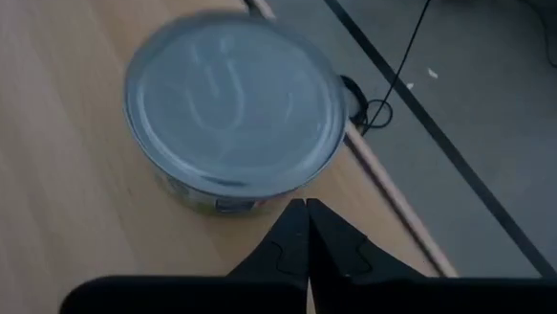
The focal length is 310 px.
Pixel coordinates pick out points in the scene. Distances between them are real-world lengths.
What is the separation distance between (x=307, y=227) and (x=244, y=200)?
3.5 cm

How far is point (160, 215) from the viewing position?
0.431 feet

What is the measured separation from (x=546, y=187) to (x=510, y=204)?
8.97 inches

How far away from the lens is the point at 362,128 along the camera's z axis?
121.8cm

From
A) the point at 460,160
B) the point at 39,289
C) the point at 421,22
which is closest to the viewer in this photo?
the point at 39,289

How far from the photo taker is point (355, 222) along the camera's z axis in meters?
0.148

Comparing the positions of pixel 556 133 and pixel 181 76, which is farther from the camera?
pixel 556 133

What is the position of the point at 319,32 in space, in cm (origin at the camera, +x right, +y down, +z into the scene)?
(18.4, -56.2, 139.5)

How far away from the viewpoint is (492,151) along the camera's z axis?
131.4 cm

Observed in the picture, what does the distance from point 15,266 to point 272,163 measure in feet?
0.339

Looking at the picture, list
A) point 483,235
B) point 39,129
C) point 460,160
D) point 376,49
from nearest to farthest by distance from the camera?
point 39,129, point 483,235, point 460,160, point 376,49

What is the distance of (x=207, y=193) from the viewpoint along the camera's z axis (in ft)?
0.345

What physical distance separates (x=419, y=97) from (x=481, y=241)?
0.627m

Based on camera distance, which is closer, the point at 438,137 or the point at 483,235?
the point at 483,235

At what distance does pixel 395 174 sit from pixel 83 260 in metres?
1.170

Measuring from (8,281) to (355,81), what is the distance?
1.324 m

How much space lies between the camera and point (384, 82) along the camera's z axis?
134.4 centimetres

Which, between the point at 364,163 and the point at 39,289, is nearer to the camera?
the point at 39,289

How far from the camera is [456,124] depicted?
1332mm

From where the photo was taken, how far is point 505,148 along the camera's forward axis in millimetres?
1334

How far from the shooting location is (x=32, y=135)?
13.2 cm

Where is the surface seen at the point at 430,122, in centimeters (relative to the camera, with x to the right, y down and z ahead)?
(64.0, -14.7, 130.9)

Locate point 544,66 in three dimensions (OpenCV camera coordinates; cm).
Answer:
(138.2, -47.0, 162.0)
